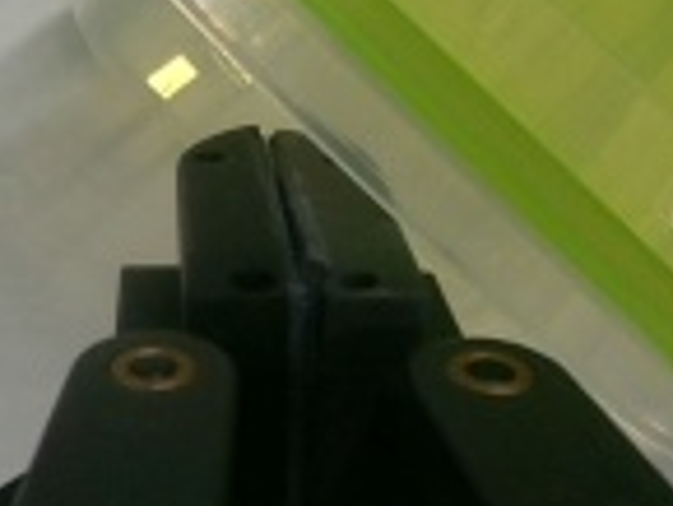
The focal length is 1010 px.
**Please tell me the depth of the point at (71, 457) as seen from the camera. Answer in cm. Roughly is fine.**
6

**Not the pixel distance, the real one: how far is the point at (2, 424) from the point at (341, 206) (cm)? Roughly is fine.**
5

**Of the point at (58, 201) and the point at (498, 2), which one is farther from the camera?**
point at (498, 2)

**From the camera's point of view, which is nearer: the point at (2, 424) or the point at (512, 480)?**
point at (512, 480)

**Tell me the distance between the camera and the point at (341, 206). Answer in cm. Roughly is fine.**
9

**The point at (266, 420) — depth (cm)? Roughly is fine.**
8

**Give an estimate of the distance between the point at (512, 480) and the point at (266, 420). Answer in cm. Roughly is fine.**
2

